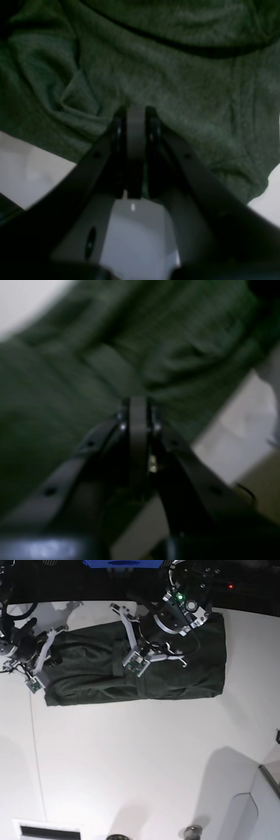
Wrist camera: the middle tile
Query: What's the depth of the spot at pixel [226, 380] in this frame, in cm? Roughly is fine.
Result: The spot at pixel [226, 380] sits about 20 cm away.
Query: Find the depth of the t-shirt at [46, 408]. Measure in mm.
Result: Estimated at 183 mm.
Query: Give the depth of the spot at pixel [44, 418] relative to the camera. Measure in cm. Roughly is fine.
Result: Looks like 18 cm.
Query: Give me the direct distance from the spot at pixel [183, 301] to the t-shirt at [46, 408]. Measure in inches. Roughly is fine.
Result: Approximately 6 in.
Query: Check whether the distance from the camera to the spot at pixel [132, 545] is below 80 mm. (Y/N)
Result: N
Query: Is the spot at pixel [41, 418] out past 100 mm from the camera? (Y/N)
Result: Y
